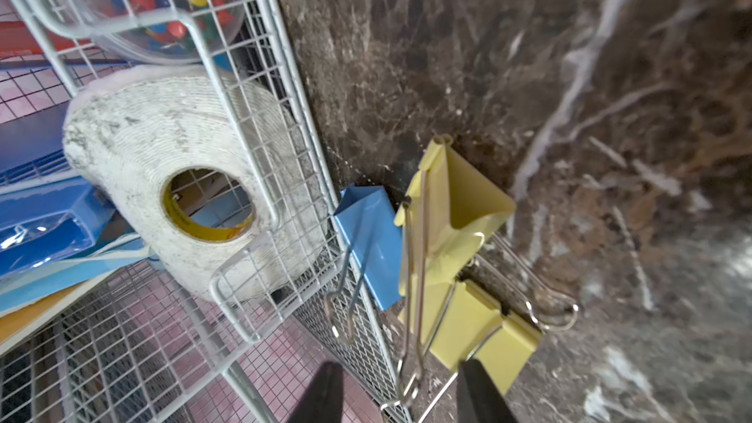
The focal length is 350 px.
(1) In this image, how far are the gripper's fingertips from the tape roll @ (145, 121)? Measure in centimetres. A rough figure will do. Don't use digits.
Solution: fourteen centimetres
